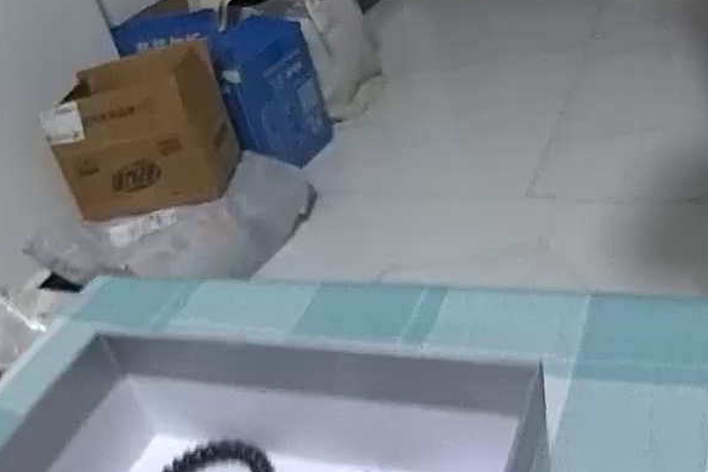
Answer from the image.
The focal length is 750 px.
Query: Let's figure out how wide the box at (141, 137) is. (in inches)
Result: 11.3 inches
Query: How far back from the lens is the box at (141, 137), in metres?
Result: 1.133 metres
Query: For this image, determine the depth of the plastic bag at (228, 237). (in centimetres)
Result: 115.6 centimetres
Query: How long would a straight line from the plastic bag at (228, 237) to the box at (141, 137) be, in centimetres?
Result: 21.0 centimetres
